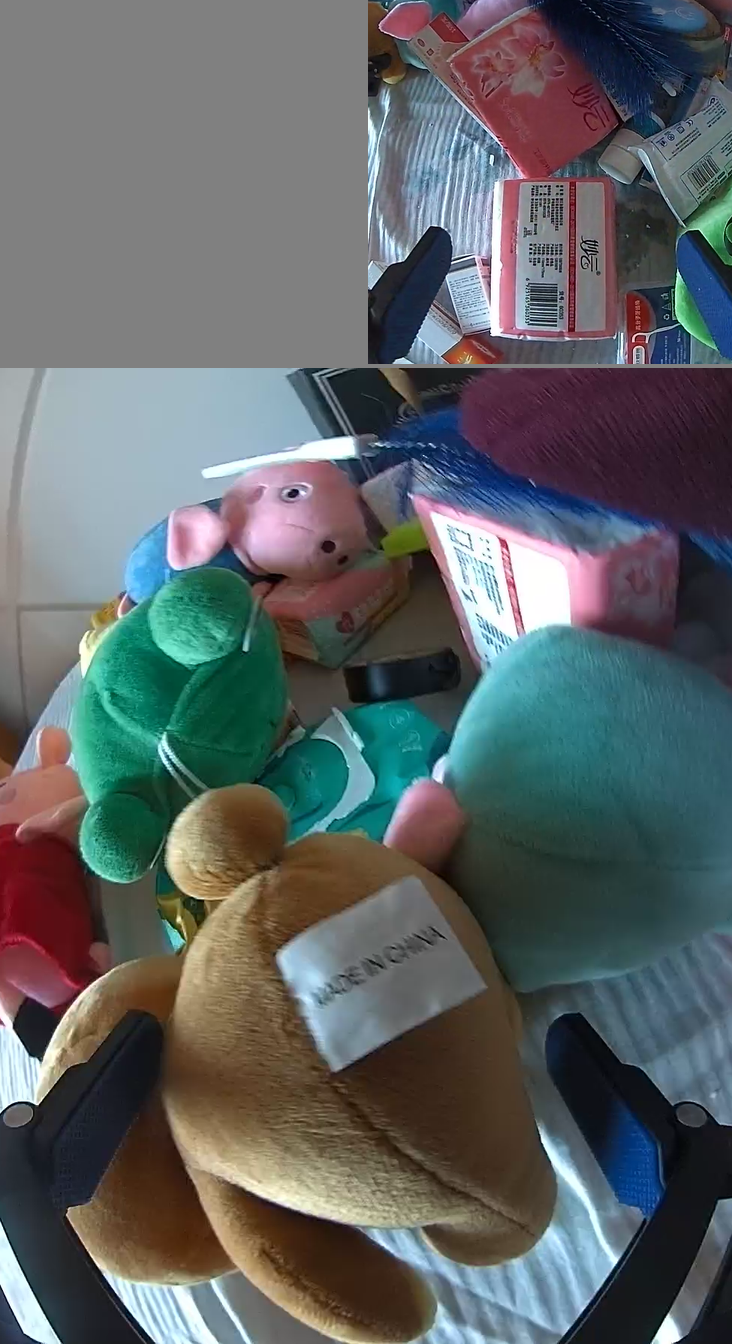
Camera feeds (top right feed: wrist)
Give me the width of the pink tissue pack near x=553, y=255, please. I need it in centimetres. The pink tissue pack near x=553, y=255 measures 8.3 cm across.
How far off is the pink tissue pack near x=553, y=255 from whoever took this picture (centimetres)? From the viewpoint of this photo, the pink tissue pack near x=553, y=255 is 20.2 cm away.
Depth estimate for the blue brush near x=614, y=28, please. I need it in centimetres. Measured from the camera, the blue brush near x=614, y=28 is 20.1 cm away.
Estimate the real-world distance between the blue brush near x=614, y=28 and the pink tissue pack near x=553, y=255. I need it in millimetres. The distance from the blue brush near x=614, y=28 to the pink tissue pack near x=553, y=255 is 155 mm.
